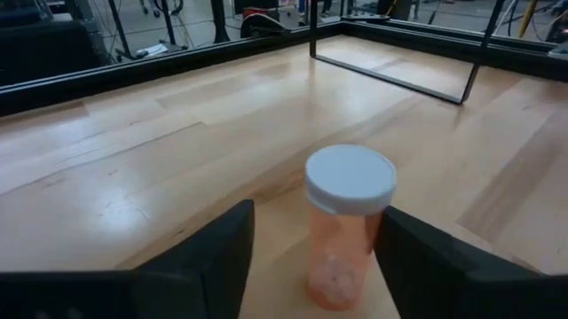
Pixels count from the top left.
what depth is point (166, 19) at
In centimetres, please. A rough figure will do. Spell it out.
two hundred ninety-nine centimetres
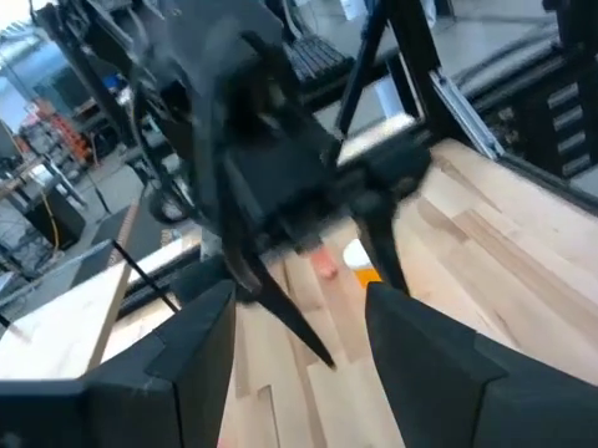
what depth is point (177, 334) at
In centimetres, please. A rough figure will do. Spell it out.
seven centimetres
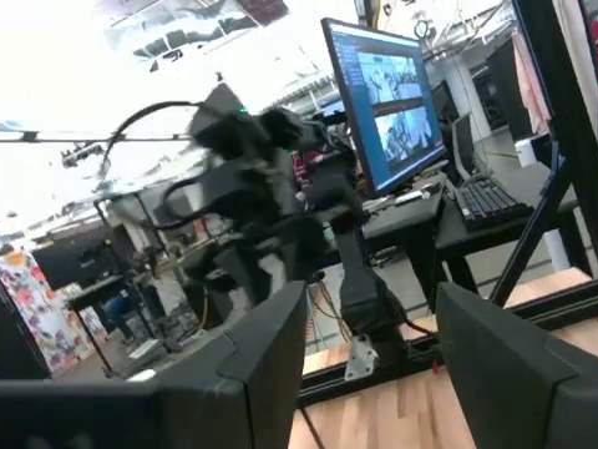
what depth is point (267, 348) at
In centimetres, please. A rough figure will do. Spell it out.
seven centimetres
